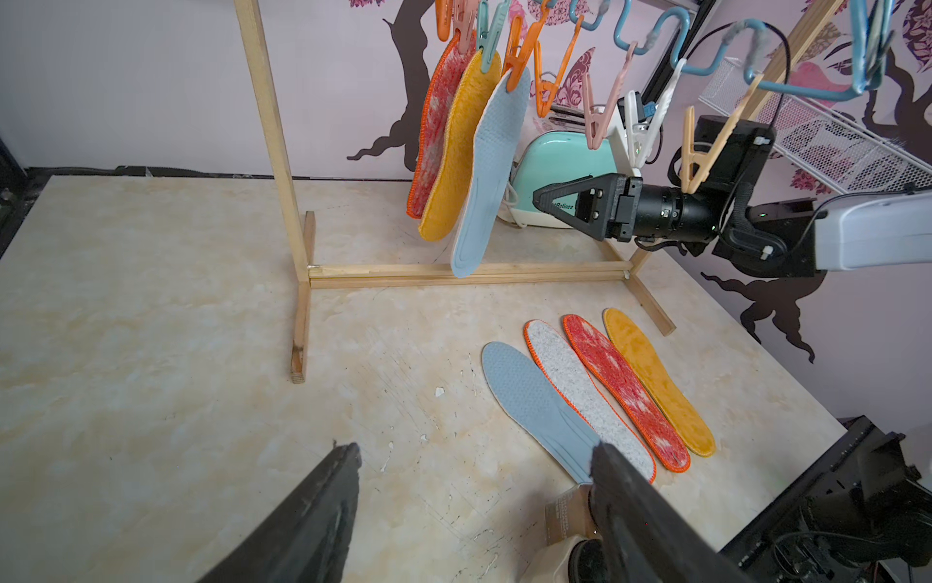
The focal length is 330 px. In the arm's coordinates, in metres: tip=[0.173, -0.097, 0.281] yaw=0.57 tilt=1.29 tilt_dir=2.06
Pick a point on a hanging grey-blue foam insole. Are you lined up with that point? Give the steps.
Hanging grey-blue foam insole: at (484, 186)
Where the gripper would land if it went straight down: (394, 582)
Offset right in the picture ≈ 0.038 m
Offset up in the picture ≈ 0.298 m
Picture right, in the arm's axes = (cos(yaw), sin(yaw)) = (cos(0.57), sin(0.57)) = (0.842, 0.540)
Picture up, in the arm's axes = (-sin(yaw), cos(yaw)) = (-0.540, 0.842)
Move = offset right × picture right + offset up × picture up = 0.038 × (0.842, 0.540) + 0.298 × (-0.540, 0.842) = (-0.129, 0.271) m
Goal = tip + move = (0.173, -0.097) + (-0.129, 0.271) = (0.044, 0.174) m
Distance to move = √((-0.129)² + 0.271²) = 0.300 m
Lined up (within 0.02 m)? 0.300 ≥ 0.02, so no
